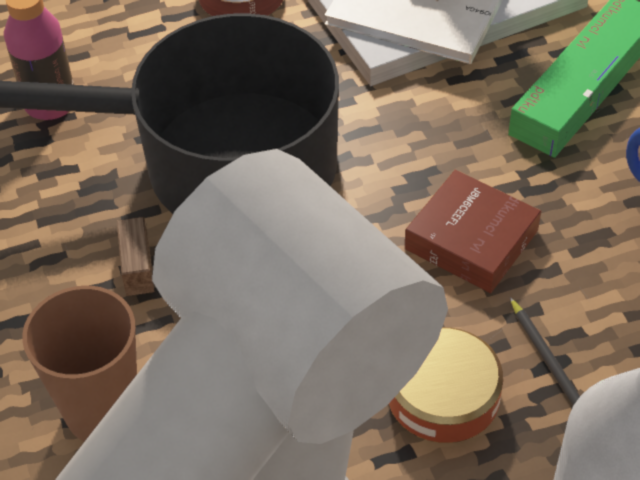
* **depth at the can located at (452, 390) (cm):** 96
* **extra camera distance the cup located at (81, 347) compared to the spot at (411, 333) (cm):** 40
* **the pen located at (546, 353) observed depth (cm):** 101
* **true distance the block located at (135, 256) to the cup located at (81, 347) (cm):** 10
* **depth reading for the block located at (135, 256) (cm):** 105
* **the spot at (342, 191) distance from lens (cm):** 113
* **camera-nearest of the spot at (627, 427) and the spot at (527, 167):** spot at (627, 427)
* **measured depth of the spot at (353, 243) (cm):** 56
